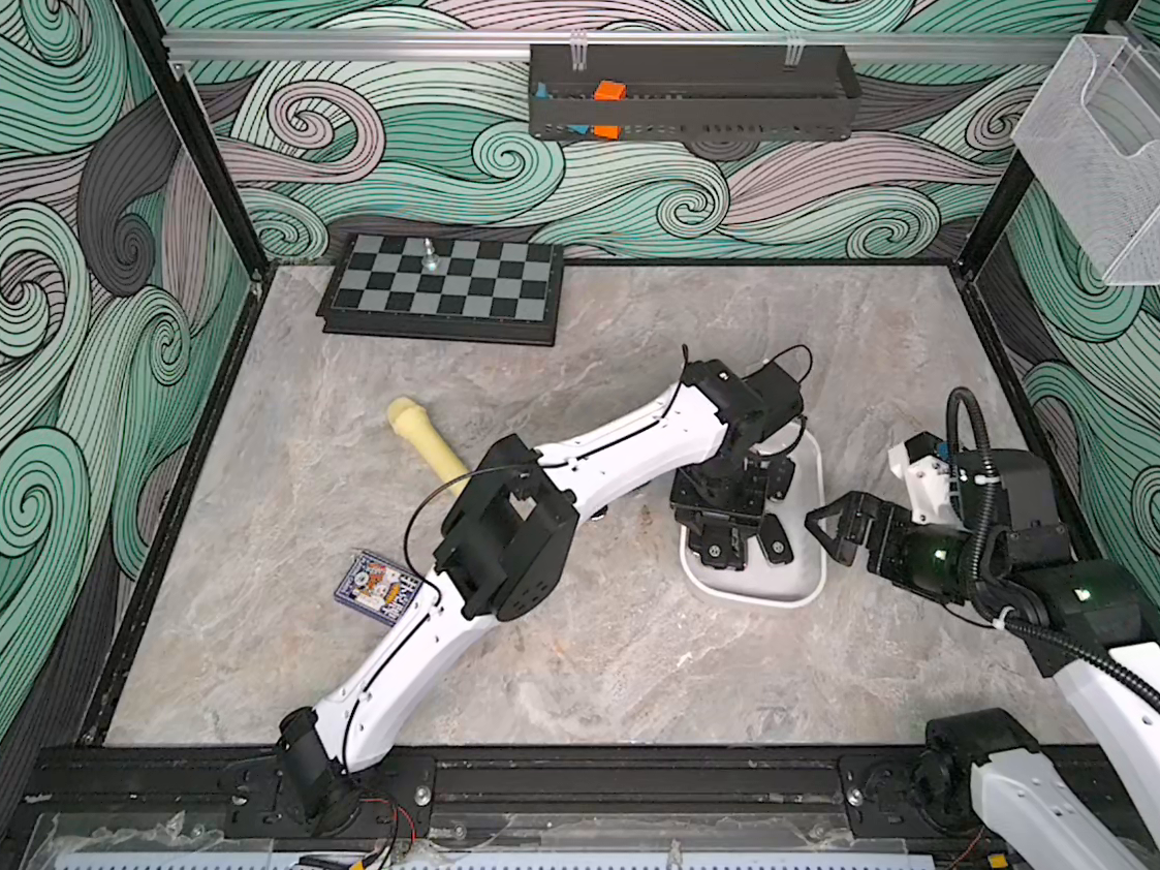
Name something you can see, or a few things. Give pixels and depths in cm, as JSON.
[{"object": "black grey chessboard", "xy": [384, 284], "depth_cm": 115.5}]
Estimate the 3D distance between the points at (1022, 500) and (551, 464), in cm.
35.7
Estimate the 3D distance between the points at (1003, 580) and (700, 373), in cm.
28.8
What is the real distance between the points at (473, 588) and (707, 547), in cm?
37.5
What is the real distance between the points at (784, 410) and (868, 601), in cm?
28.8
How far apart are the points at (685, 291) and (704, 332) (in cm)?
8.8
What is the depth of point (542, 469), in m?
0.59
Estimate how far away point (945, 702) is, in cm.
81.2
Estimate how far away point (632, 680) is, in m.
0.82
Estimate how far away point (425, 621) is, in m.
0.61
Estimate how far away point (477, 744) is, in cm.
79.0
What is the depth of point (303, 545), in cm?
92.8
